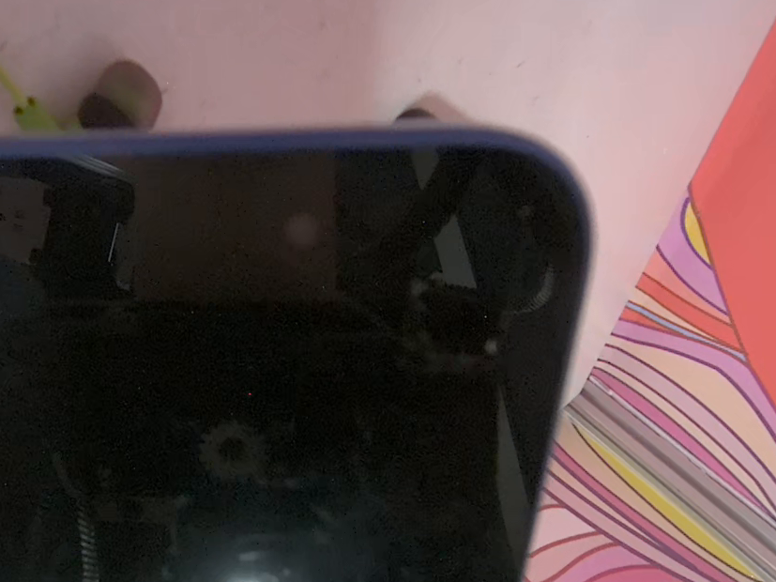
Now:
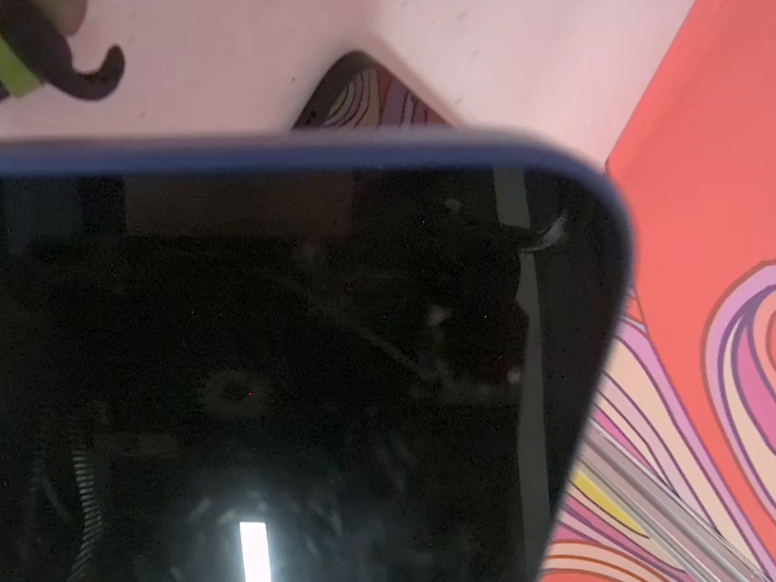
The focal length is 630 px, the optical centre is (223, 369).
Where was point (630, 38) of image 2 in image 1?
[704, 65]
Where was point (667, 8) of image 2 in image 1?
[744, 31]
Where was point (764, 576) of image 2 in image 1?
out of view
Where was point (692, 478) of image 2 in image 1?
out of view
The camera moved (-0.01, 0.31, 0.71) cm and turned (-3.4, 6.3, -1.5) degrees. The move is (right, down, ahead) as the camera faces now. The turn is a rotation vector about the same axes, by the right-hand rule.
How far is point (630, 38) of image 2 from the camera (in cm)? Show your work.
Match in image 1: (704, 65)
Lens distortion: small, but non-square pixels can throw off triangulation
Depth ≈ 30.4 cm
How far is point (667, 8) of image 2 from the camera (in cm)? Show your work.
Match in image 1: (744, 31)
Lens distortion: small, but non-square pixels can throw off triangulation
Depth ≈ 31.0 cm
